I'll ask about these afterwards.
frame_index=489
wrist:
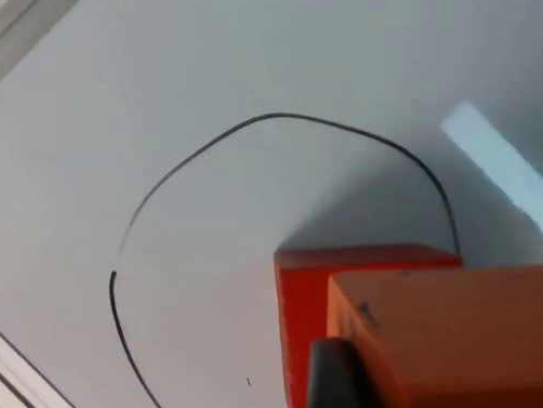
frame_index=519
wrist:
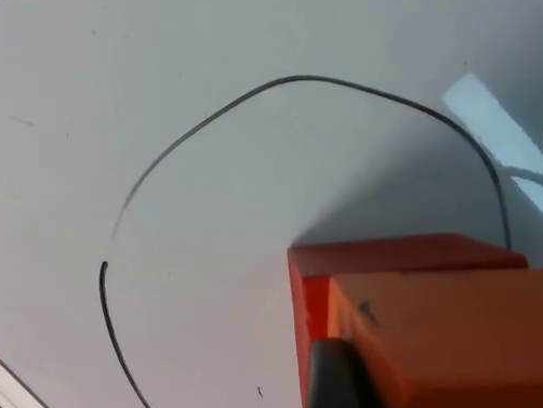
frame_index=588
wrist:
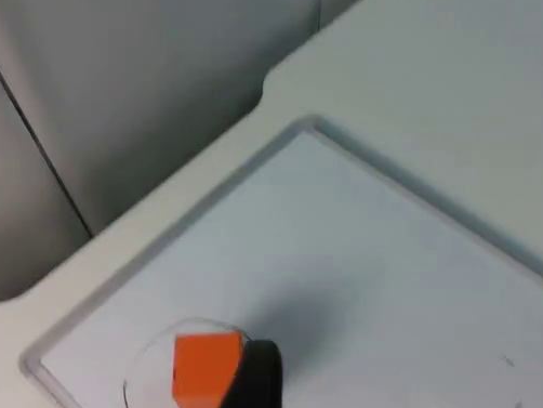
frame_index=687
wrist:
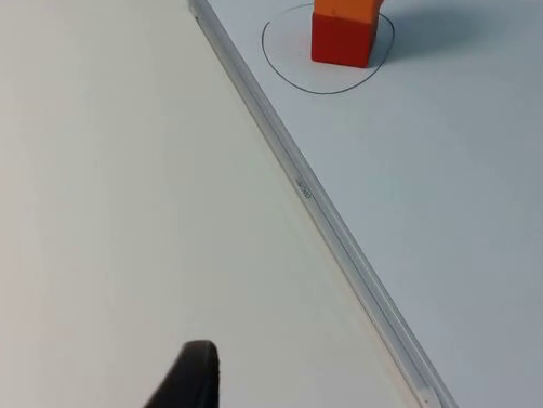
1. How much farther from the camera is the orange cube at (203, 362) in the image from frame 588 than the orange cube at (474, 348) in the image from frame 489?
39 cm
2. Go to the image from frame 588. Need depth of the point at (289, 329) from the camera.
61 cm
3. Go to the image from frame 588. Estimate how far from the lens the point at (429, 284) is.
63 cm
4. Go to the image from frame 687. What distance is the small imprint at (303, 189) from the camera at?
50 cm
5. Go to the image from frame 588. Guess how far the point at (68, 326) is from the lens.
62 cm
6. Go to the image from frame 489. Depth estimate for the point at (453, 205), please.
24 cm
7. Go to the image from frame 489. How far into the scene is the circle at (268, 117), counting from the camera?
24 cm
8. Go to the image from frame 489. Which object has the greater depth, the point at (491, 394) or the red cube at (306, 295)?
the red cube at (306, 295)
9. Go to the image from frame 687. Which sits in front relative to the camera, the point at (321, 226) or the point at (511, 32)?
the point at (321, 226)
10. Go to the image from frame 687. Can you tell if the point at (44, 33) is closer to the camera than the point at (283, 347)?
nope
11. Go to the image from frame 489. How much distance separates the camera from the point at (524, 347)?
10 cm
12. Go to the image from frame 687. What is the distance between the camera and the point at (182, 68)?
61 cm
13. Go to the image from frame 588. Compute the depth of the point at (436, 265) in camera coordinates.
64 cm
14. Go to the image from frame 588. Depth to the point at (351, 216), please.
67 cm
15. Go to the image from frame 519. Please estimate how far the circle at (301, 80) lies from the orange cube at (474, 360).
12 cm
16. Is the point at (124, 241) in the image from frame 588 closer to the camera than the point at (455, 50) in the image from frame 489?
nope
